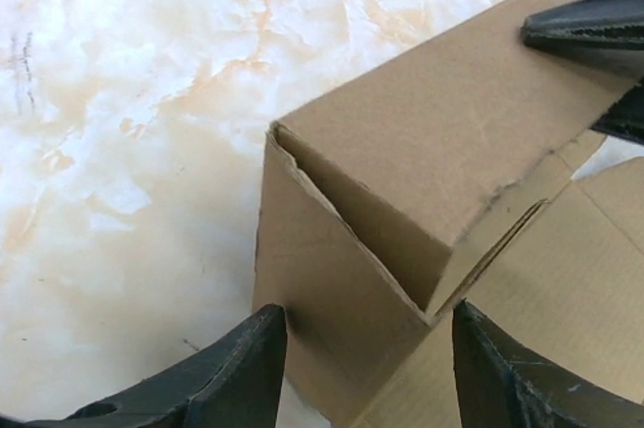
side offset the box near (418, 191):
Right 0.010 metres
